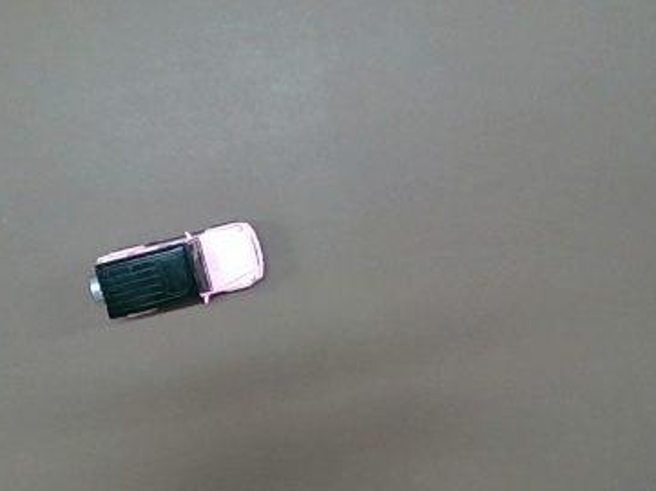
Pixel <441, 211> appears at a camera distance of 58.1 centimetres.
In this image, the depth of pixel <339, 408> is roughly 58.3 centimetres.
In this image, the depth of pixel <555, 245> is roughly 59.0 centimetres.
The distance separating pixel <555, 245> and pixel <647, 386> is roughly 15.0 centimetres.
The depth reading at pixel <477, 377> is 59.1 centimetres.
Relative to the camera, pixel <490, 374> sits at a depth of 59.2 centimetres.
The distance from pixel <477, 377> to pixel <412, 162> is 18.8 centimetres.
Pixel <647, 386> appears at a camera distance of 60.3 centimetres.
